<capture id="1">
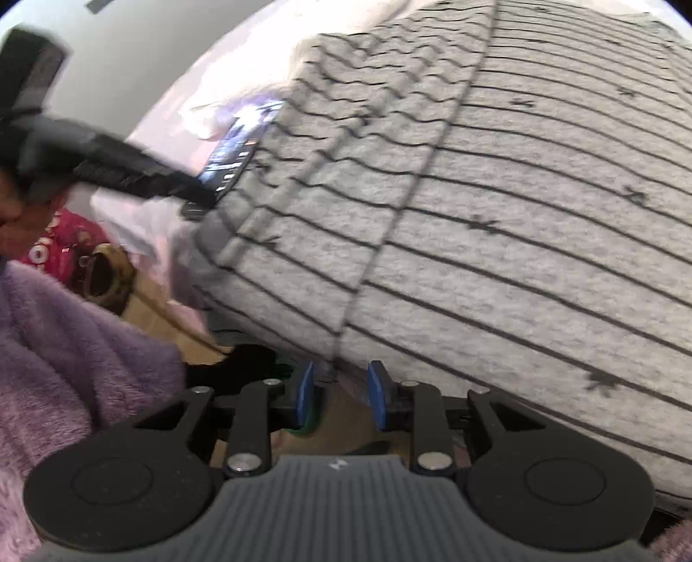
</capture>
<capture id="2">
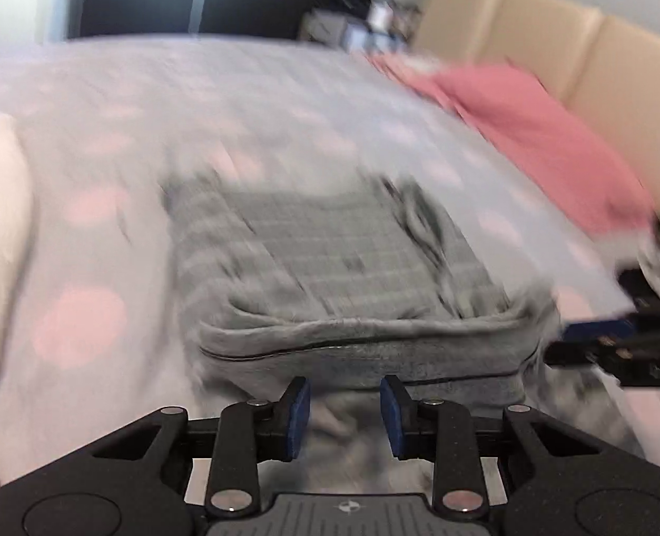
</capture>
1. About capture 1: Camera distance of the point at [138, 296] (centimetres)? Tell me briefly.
Around 126.4 cm.
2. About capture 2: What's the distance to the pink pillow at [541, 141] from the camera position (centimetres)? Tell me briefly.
Roughly 79.3 cm from the viewpoint.
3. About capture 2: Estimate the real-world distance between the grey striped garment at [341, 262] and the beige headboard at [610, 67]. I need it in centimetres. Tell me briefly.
approx 112.6 cm
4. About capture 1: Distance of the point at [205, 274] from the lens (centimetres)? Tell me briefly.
23.8 cm or so.
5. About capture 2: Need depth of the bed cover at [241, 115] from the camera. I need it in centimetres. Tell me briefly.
About 59.4 cm from the camera.
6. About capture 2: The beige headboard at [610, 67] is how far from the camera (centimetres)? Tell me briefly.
Estimated at 83.9 cm.
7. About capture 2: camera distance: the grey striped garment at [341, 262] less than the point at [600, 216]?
Yes
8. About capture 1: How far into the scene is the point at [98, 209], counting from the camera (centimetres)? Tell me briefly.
Approximately 50.2 cm.
